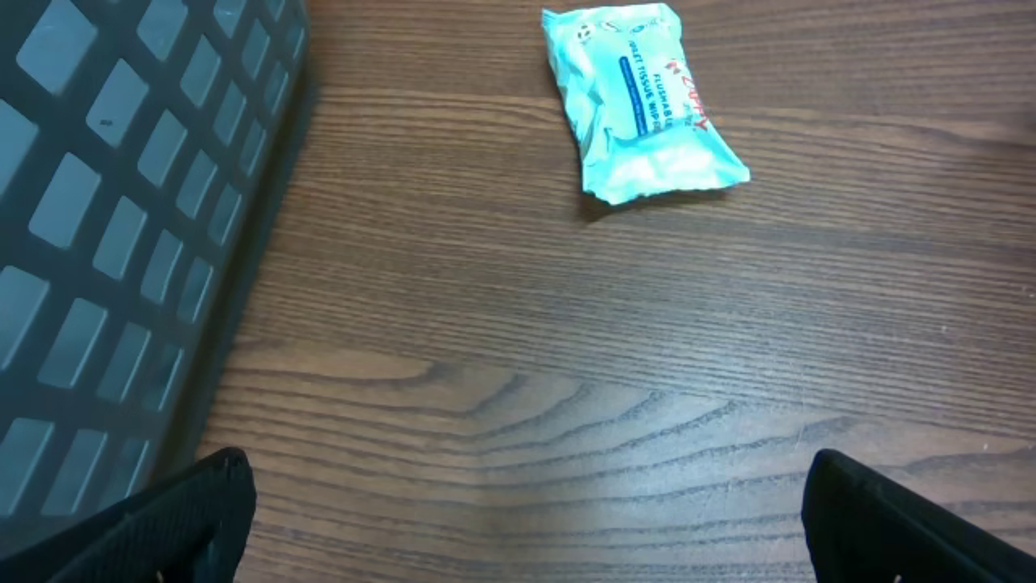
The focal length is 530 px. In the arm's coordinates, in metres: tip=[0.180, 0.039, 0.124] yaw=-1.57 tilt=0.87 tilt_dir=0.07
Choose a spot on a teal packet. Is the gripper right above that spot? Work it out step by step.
Teal packet: pixel (653, 146)
Where the gripper would land: (543, 503)
Gap right in the image ≈ 0.054 m
Gap up in the image ≈ 0.158 m
Image right, in the arm's axes = (cos(yaw), sin(yaw)) = (cos(-1.57), sin(-1.57)) = (0.001, -1.000)
Image up, in the arm's axes = (-sin(yaw), cos(yaw)) = (1.000, 0.001)
Move = gap right × image right + gap up × image up = 0.054 × (0.001, -1.000) + 0.158 × (1.000, 0.001) = (0.158, -0.054) m
Goal = tip + move = (0.180, 0.039) + (0.158, -0.054) = (0.338, -0.015) m
Length of the move = √(0.158² + (-0.054)²) = 0.167 m
Lined up (within 0.02 m)? 0.167 ≥ 0.02, so no
